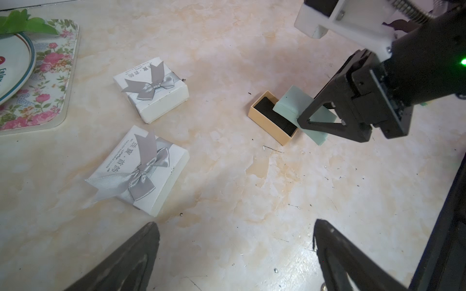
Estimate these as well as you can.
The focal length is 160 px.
Operator: If the gripper shifted slightly left, as seen from its camera, would its distance to the mint-green block at 295,101 become smaller or larger?
Robot: larger
Operator: Suppose a robot must pull the floral tray at 44,115, not push it, so it lines up with the image centre. Which side of the floral tray at 44,115 should the gripper hold, left or right?
Robot: right
